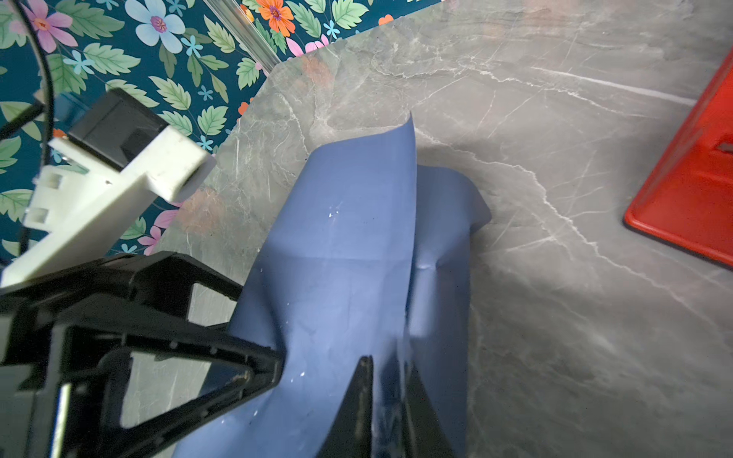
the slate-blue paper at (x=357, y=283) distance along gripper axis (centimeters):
4
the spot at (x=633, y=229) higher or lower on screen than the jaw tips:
higher
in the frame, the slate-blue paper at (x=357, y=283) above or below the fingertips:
above
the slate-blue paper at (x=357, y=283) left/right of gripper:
left
